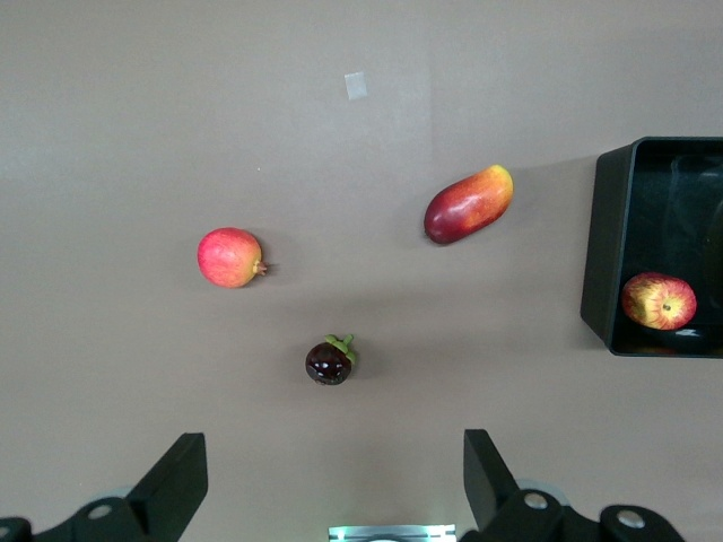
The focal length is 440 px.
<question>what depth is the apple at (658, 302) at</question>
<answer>516 millimetres</answer>
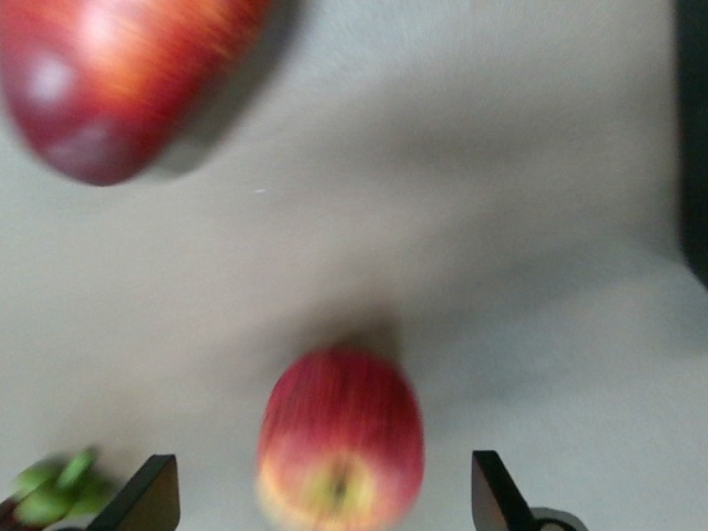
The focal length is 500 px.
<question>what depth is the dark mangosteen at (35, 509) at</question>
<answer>248 millimetres</answer>
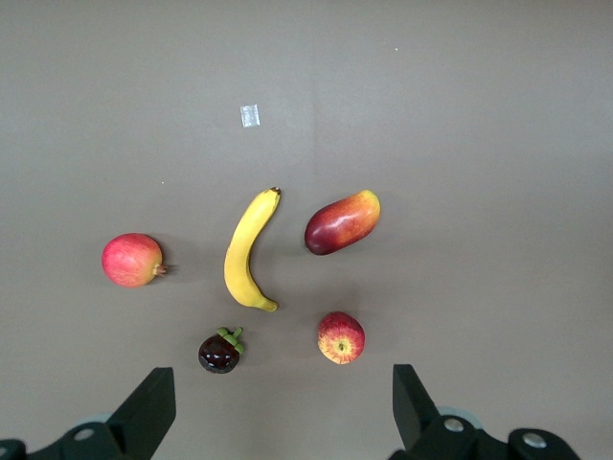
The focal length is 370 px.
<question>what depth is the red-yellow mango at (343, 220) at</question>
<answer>509 millimetres</answer>
